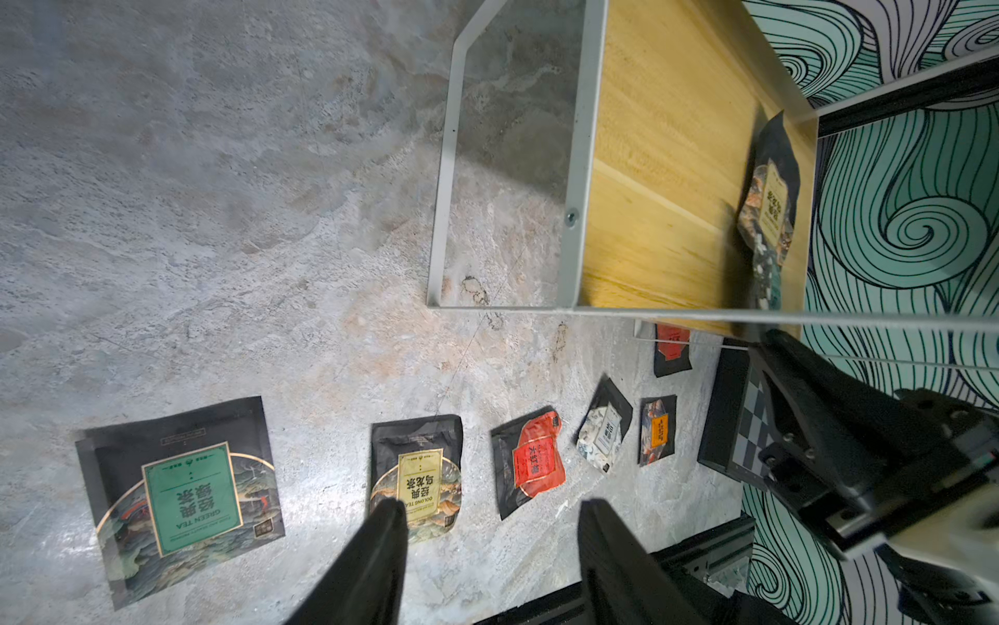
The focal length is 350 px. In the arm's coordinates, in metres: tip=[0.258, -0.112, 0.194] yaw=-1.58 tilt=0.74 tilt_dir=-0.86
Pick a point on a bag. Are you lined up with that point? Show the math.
Bag: pixel (418, 446)
Where the gripper would land if it went straight down: (344, 393)
Error right in the picture ≈ 0.054 m
Error up in the picture ≈ -0.046 m
Picture right, in the arm's axes = (cos(yaw), sin(yaw)) = (cos(-1.58), sin(-1.58)) = (-0.009, -1.000)
Picture up, in the arm's axes = (-sin(yaw), cos(yaw)) = (1.000, -0.009)
Move = error right × picture right + error up × picture up = 0.054 × (-0.009, -1.000) + (-0.046) × (1.000, -0.009) = (-0.046, -0.054) m
Goal = tip + move = (0.258, -0.112) + (-0.046, -0.054) = (0.212, -0.166) m
Distance to move = √((-0.046)² + (-0.054)²) = 0.071 m
Lined up (within 0.02 m)? 0.071 ≥ 0.02, so no
